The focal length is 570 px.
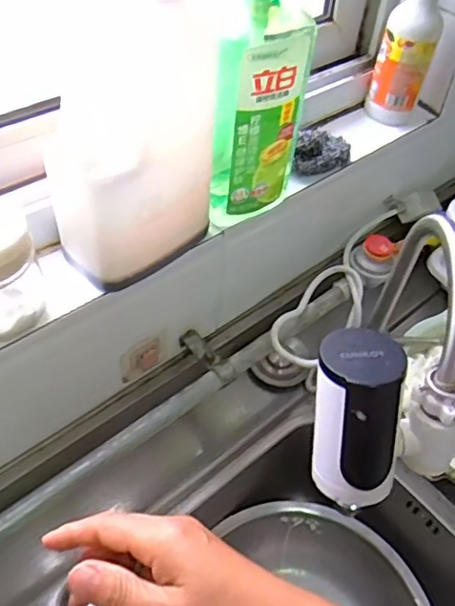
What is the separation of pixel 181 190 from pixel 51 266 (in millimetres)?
153

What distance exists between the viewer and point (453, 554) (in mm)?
693

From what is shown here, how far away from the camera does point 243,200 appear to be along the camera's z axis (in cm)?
60.7

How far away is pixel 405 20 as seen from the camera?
28.31 inches

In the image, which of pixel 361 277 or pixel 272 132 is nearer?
pixel 272 132

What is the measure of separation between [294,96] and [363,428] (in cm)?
32.1

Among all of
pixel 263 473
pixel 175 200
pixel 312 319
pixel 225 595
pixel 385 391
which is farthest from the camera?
pixel 263 473

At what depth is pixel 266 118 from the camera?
1.790ft

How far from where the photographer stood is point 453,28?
0.771m

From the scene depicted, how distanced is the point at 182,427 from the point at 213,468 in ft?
0.235

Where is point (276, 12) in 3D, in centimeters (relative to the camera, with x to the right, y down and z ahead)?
(7.1, -42.7, 80.8)

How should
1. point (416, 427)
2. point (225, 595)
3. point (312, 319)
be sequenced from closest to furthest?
point (225, 595) → point (416, 427) → point (312, 319)

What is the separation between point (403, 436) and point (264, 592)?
0.640 feet

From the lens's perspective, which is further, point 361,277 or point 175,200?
point 361,277

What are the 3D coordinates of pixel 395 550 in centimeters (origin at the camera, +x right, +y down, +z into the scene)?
(22.2, 32.5, 76.0)

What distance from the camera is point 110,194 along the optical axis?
1.567 ft

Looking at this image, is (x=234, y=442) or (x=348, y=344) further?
(x=234, y=442)

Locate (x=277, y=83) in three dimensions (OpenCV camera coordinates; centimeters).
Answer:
(4.7, -20.7, 52.1)

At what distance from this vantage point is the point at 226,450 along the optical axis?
0.791 metres

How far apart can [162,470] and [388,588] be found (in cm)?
33.1

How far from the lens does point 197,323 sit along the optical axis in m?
0.716

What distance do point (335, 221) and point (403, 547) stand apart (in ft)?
1.551

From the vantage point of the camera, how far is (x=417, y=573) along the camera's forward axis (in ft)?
2.443
